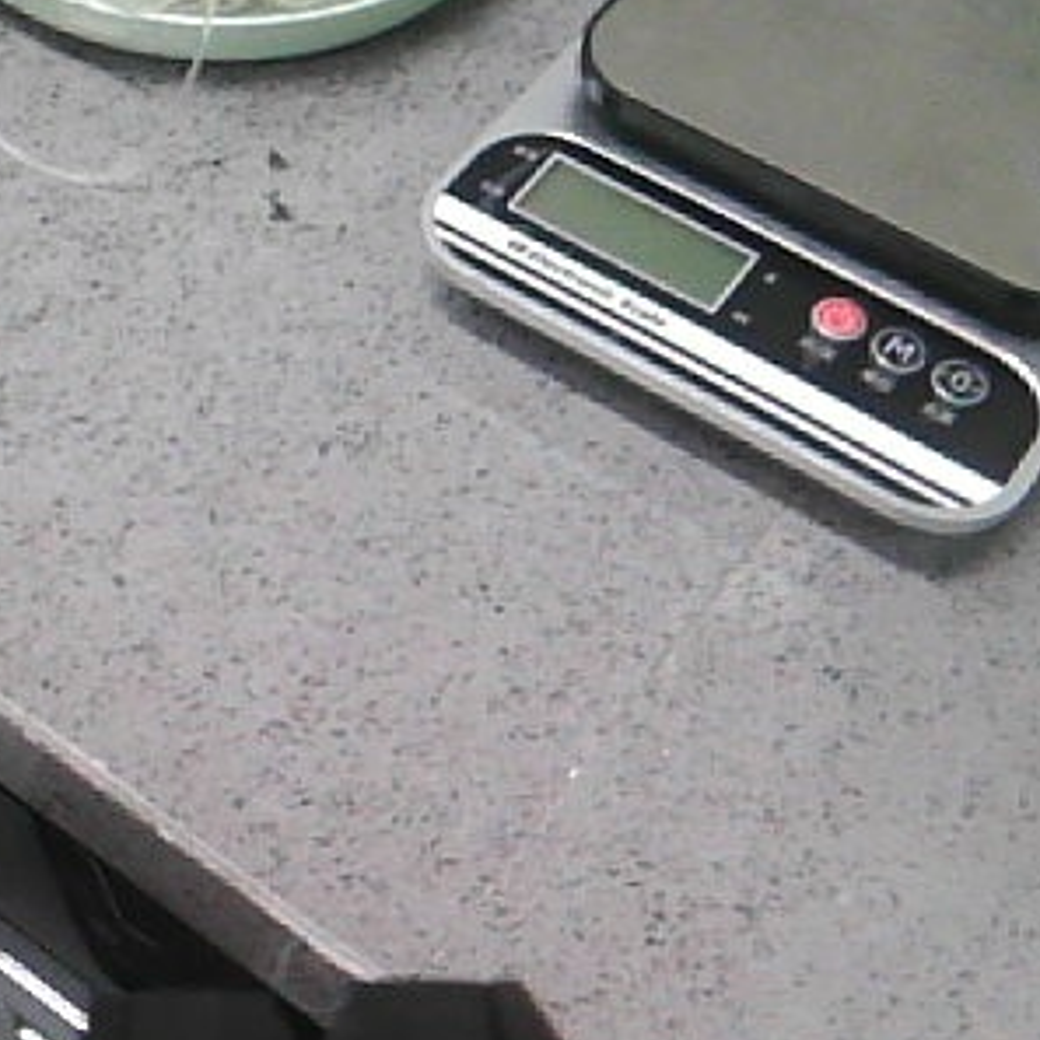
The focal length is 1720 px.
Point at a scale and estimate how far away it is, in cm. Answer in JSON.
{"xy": [859, 183], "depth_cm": 38.6}
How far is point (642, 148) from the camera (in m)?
0.41
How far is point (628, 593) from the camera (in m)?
0.37
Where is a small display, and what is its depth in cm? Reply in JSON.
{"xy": [695, 264], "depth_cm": 39.0}
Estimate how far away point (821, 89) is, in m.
0.40
